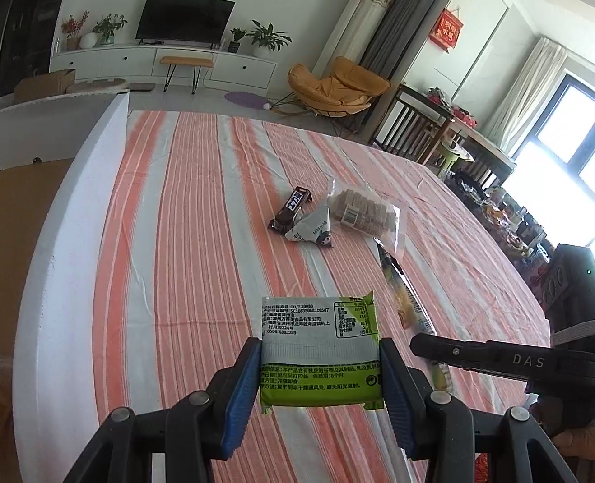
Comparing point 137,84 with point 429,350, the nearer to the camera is point 429,350.
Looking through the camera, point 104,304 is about 19.5 centimetres away.
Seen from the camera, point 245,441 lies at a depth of 16.0 centimetres.
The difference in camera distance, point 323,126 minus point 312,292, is 209.1 centimetres.
